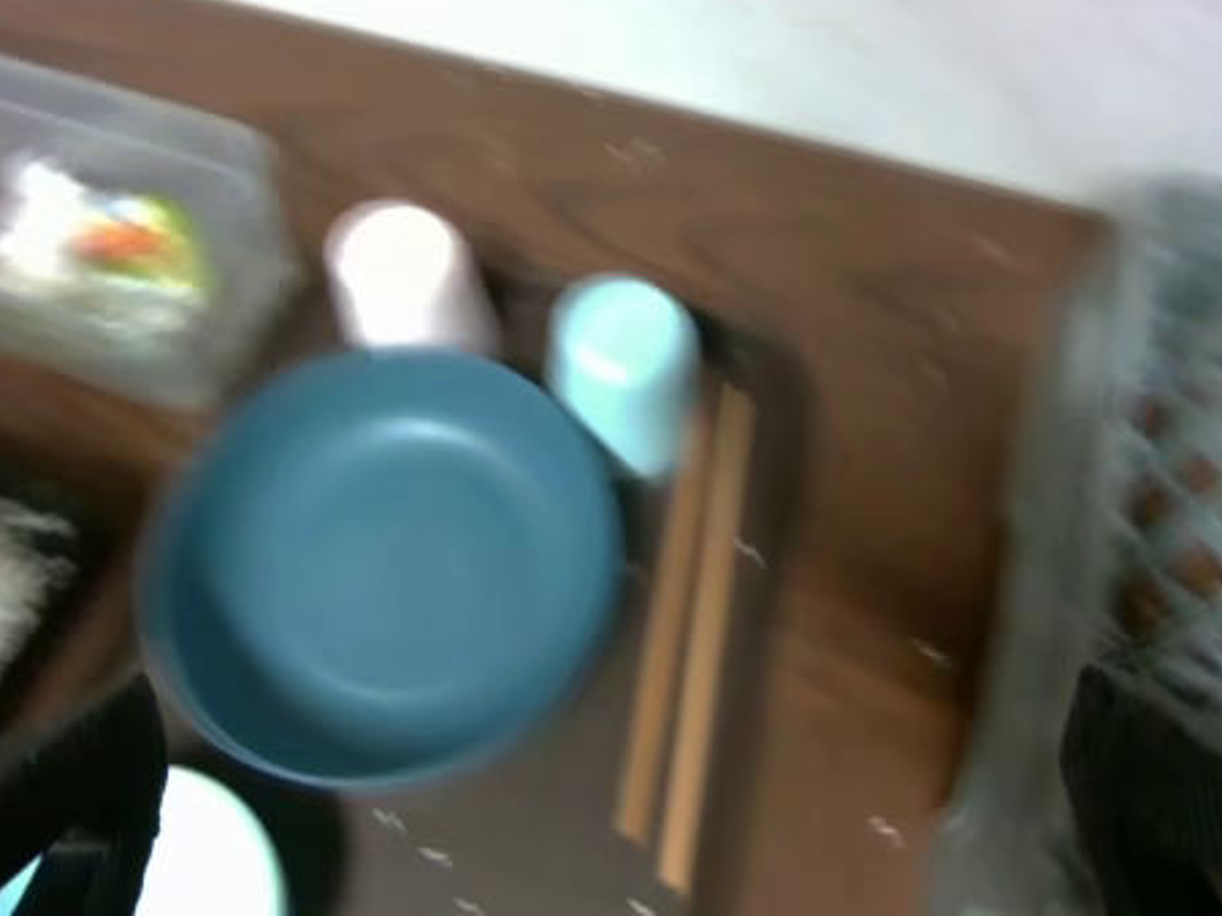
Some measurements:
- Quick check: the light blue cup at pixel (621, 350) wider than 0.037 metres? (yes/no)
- yes
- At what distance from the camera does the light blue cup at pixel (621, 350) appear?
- 0.390 metres
